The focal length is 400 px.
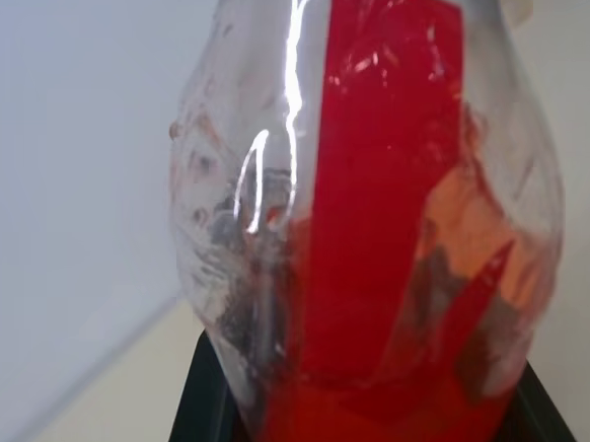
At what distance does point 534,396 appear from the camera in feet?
0.216

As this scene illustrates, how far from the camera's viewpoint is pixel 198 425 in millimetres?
59

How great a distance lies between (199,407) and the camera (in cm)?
6.2

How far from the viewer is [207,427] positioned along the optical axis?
0.190ft
